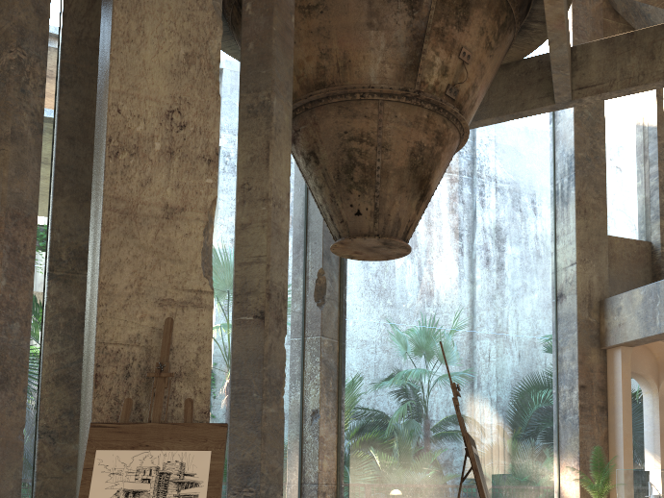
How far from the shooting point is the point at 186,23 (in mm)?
5283

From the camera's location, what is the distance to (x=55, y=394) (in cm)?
802

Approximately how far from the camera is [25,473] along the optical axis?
3679 centimetres

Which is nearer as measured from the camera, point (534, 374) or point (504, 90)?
point (504, 90)

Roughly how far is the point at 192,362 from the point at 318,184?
161 inches

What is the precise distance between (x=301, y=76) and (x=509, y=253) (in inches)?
1943

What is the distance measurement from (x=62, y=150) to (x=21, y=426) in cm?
336

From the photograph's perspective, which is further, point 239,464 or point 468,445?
point 239,464

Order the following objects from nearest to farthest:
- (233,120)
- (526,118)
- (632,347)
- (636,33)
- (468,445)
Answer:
(468,445) → (636,33) → (632,347) → (526,118) → (233,120)

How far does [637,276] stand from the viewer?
497 inches

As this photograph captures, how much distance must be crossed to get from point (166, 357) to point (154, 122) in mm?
1412

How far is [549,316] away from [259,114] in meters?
51.3

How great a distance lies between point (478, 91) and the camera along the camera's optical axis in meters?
8.82

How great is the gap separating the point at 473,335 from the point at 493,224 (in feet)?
24.9

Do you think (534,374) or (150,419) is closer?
(150,419)

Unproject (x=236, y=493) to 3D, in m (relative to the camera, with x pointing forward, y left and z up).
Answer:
(6.17, 0.72, -1.81)

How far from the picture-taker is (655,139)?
43.2 ft

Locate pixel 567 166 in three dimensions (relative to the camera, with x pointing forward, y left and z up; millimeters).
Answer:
(12776, -3509, 1218)

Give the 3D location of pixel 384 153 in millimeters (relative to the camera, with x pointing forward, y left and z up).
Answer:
(8257, -503, 889)

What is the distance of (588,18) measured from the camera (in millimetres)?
13362

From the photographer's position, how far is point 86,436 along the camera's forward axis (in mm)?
4780

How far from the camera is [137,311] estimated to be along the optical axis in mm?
4728

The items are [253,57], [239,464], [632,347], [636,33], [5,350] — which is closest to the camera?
[5,350]
